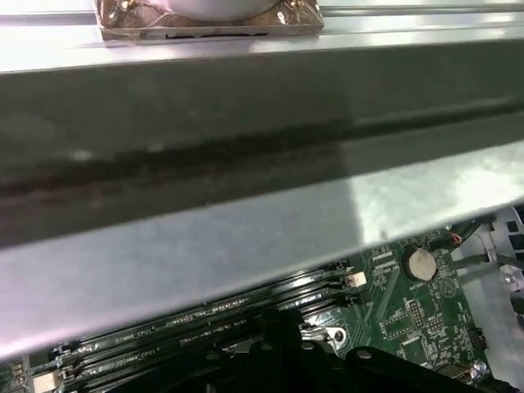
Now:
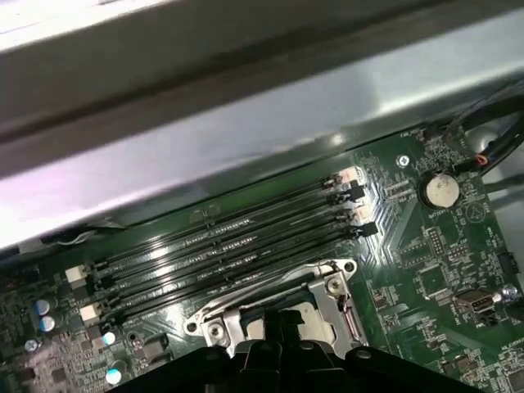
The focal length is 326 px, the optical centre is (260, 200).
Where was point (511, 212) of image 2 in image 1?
[472, 289]
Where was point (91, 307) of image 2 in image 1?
[49, 376]
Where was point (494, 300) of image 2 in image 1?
[472, 375]
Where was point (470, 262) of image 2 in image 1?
[445, 336]
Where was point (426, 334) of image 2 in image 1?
out of view
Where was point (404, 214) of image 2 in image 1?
[389, 284]
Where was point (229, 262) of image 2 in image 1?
[218, 325]
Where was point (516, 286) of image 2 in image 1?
[485, 362]
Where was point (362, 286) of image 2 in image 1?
hidden
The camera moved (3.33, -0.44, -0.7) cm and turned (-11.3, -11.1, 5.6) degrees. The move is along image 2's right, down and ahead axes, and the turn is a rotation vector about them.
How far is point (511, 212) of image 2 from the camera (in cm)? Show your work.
In image 1: (472, 289)
Lens distortion: small
Corrected for the turn = (472, 289) rotated by (11.3, 11.1, -5.6) degrees = (573, 205)
Disparity in x = 573 − 511 = 62 px
Pixels from centre = 573 − 260 = 313 px
Depth = (focal length × move right − pixels from centre × move ahead) ÷ disparity = (326 × 3.33 − 313 × (-0.7)) ÷ 62 = (1085.58 − (-219.1)) ÷ 62 = 1304.68 ÷ 62 = 21.0 cm
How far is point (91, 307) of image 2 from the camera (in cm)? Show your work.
In image 1: (49, 376)
Lens distortion: small
Corrected for the turn = (49, 376) rotated by (11.3, 11.1, -5.6) degrees = (154, 302)
Disparity in x = 154 − 91 = 63 px
Pixels from centre = 154 − 260 = -106 px
Depth = (focal length × move right − pixels from centre × move ahead) ÷ disparity = (326 × 3.33 − (-106) × (-0.7)) ÷ 63 = (1085.58 − 74.2) ÷ 63 = 1011.38 ÷ 63 = 16.1 cm
